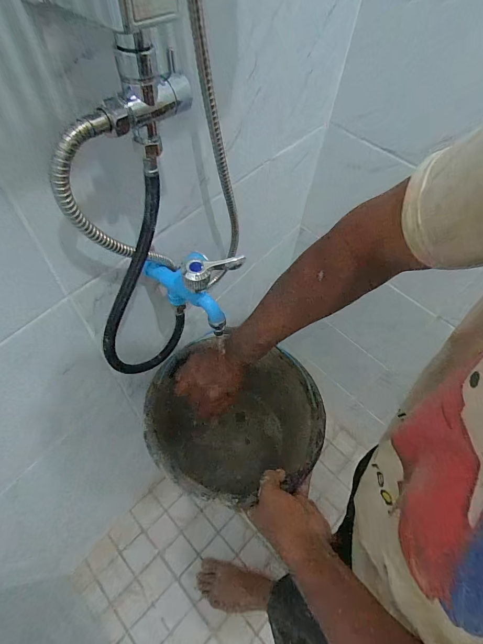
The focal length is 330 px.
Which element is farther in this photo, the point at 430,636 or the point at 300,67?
the point at 300,67

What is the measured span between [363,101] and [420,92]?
8.0cm

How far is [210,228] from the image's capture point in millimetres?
463

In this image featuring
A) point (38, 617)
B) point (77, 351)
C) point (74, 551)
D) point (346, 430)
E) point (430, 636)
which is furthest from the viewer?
point (346, 430)

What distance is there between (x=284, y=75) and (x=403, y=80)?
7.07 inches

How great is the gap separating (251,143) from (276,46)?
0.141m

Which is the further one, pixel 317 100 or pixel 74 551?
pixel 74 551

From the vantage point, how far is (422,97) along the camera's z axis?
1.596 feet

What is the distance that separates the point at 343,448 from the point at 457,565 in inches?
36.45

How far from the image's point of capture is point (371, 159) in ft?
1.916

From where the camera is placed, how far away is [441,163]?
0.855 ft

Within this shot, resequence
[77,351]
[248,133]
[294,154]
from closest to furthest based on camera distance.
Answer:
[77,351] → [248,133] → [294,154]

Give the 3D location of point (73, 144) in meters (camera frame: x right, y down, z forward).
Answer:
(-0.110, -0.116, 0.214)

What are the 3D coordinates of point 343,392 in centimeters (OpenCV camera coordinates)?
(32.3, 22.3, 103.3)

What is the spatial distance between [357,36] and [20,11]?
0.466 metres

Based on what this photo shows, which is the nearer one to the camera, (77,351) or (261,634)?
(77,351)

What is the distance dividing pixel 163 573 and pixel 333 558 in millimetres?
742

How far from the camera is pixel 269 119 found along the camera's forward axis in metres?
0.512

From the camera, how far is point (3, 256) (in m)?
0.282

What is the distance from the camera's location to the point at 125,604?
2.689 ft

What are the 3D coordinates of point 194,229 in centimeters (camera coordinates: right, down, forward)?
(-6.5, -12.7, 44.6)

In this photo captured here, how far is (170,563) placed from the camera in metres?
0.888

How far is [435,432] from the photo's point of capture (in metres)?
0.264
